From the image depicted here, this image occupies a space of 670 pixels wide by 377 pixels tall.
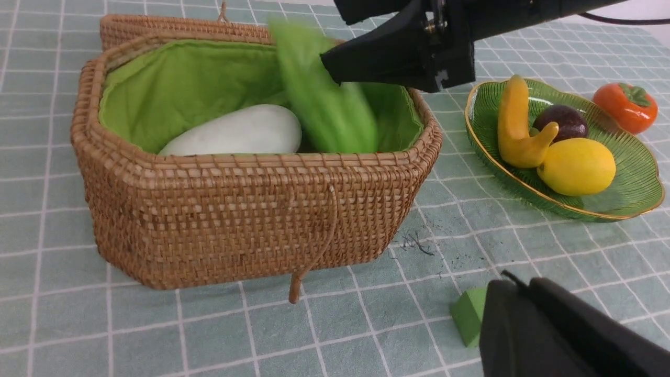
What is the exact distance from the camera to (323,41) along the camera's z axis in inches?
15.12

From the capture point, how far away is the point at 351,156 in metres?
0.33

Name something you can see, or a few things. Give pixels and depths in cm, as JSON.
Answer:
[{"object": "green leaf", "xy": [636, 96], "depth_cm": 62.1}]

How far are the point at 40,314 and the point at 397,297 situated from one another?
274mm

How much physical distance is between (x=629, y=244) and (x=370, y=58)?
387 mm

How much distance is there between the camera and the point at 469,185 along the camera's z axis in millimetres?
537

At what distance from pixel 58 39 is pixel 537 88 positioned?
2.001 ft

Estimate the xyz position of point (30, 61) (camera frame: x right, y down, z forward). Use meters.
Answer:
(-0.337, -0.145, 0.517)

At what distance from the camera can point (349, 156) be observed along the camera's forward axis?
0.33 meters

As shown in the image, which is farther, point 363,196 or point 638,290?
point 638,290

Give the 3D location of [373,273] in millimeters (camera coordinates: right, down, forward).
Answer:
(32, 71, 426)

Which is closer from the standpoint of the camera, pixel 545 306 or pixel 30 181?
pixel 545 306

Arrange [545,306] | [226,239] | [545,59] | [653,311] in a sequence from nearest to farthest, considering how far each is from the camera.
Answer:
[545,306] → [226,239] → [653,311] → [545,59]

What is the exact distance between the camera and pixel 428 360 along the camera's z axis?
38.1cm

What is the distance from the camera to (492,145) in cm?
59.7

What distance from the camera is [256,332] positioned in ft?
1.20

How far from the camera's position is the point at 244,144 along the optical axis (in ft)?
1.20

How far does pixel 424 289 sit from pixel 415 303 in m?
0.02
